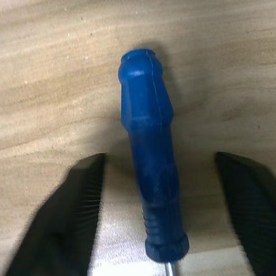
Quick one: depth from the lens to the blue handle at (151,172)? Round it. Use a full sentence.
The camera sees the blue handle at (151,172) at a depth of 9 centimetres.
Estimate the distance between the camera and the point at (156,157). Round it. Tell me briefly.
The depth of the point at (156,157) is 9 centimetres.
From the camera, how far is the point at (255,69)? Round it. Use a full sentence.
The estimated depth of the point at (255,69) from the camera is 10 centimetres.
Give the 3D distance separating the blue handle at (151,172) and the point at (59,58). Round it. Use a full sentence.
A string stretched from the blue handle at (151,172) to the point at (59,58) would measure 7 centimetres.
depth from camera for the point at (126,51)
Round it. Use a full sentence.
The camera is separated from the point at (126,51) by 11 centimetres.
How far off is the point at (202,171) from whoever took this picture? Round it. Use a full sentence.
Along the camera's viewing axis, the point at (202,171) is 10 centimetres out.
